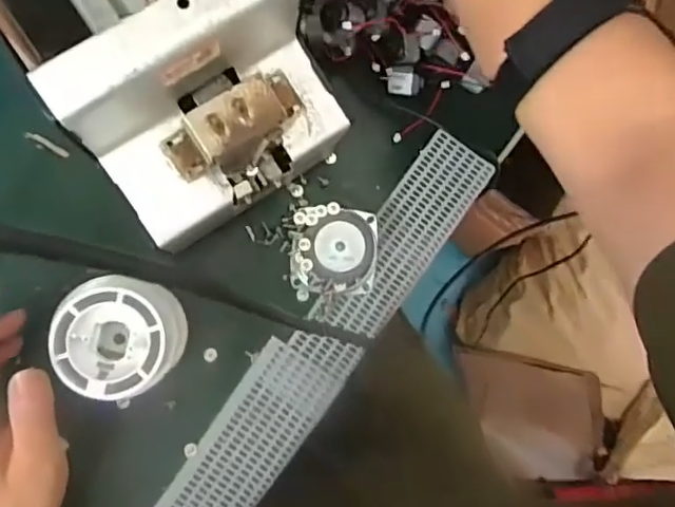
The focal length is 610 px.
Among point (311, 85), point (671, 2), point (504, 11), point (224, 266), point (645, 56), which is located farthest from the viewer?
point (671, 2)

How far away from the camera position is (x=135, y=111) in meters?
0.311

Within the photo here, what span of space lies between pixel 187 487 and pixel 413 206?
0.751 feet

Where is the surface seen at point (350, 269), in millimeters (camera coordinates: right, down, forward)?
(8, 10, 377)

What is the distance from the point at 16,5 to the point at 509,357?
881 millimetres

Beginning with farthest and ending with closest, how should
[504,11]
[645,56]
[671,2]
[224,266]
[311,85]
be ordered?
1. [671,2]
2. [224,266]
3. [311,85]
4. [504,11]
5. [645,56]

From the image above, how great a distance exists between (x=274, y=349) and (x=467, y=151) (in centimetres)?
18.6

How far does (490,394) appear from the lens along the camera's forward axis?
103.4cm

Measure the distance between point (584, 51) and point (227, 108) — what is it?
17.0cm

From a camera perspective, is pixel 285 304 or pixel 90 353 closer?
pixel 90 353

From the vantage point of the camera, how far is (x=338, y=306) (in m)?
0.400

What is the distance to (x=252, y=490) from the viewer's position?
382 millimetres

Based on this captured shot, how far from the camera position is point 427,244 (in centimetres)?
41.0

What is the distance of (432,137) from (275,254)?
133mm

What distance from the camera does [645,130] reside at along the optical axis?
0.266 meters

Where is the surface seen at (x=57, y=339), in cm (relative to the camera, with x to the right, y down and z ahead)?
(-13.5, 4.2, 29.6)

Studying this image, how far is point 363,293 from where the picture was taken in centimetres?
40.4

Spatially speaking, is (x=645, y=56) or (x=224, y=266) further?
(x=224, y=266)

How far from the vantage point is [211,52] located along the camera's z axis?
0.907 feet

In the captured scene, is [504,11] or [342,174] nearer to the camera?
[504,11]

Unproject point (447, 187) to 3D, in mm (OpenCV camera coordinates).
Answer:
(75, -45, 416)

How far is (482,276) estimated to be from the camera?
1.075 metres

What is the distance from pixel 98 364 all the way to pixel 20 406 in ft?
0.127
